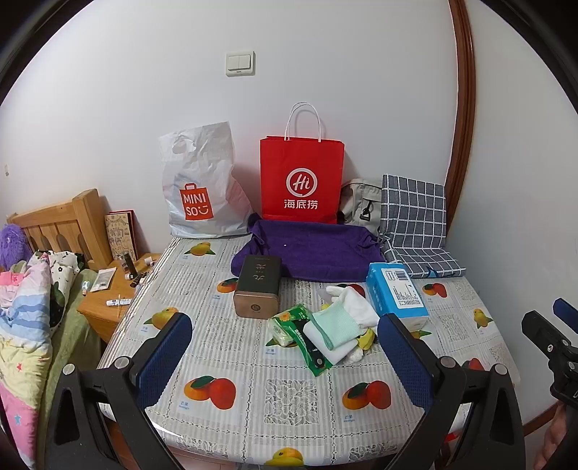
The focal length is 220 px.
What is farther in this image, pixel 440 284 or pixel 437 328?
pixel 440 284

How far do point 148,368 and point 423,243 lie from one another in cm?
73.5

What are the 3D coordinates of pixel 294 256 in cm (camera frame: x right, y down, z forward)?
(2.3, 1.3, 56.8)

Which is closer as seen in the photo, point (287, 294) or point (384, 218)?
point (287, 294)

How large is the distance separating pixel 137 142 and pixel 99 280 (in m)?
0.559

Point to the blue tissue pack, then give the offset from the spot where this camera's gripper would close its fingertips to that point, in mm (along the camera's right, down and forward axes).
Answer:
(396,293), offset (216, 48, 260)

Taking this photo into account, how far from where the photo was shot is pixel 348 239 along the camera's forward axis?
0.637m

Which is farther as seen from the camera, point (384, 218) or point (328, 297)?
point (384, 218)

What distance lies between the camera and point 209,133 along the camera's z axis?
17.20 inches

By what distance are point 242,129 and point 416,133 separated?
1.954ft

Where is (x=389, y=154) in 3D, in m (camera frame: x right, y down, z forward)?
(0.356, -0.330, 0.650)

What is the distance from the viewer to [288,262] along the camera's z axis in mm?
541

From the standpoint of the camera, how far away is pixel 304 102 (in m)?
0.565

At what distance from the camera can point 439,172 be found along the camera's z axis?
670mm

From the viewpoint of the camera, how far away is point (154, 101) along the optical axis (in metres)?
0.528

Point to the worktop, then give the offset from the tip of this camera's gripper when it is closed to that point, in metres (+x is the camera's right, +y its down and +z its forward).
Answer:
(253,405), offset (-0.047, 0.192, 0.137)

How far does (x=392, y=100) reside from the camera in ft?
1.784

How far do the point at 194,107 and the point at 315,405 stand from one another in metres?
0.817

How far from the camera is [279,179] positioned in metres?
0.591
